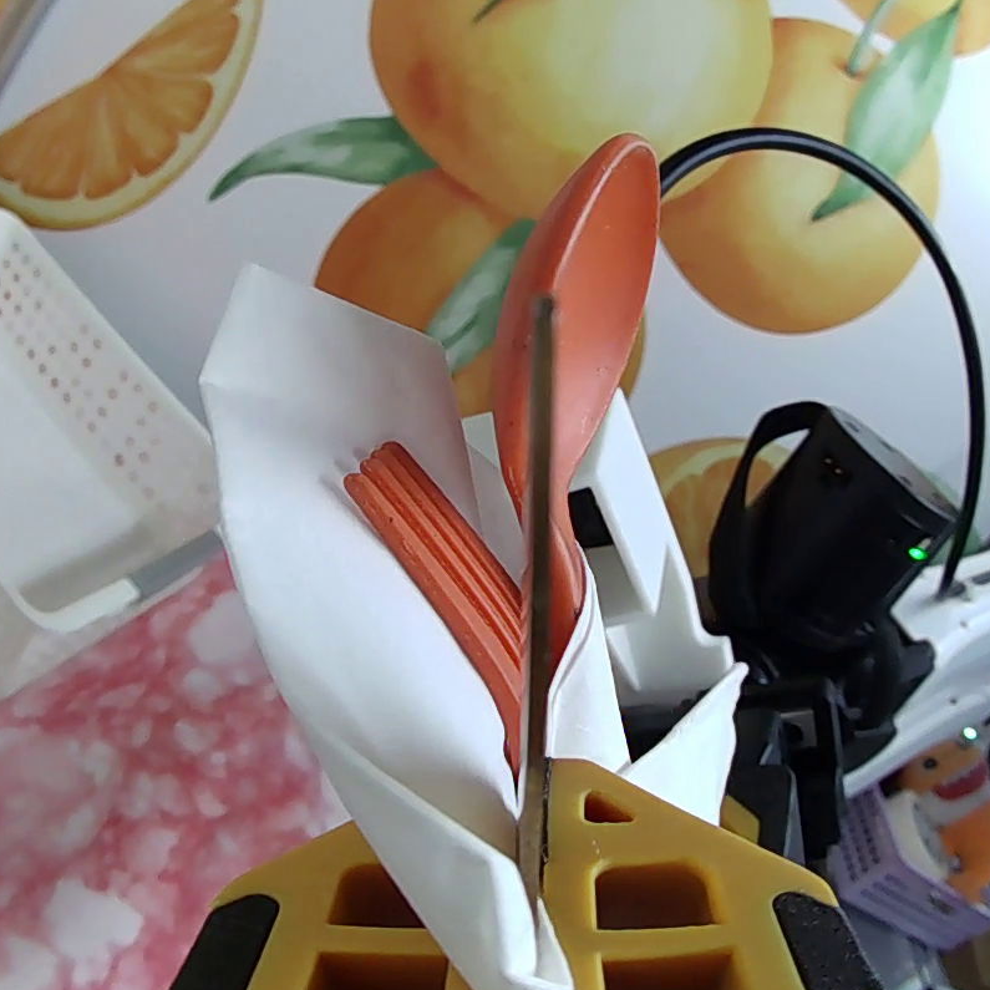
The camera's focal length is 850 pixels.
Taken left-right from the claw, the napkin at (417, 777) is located 0.2 in to the left.
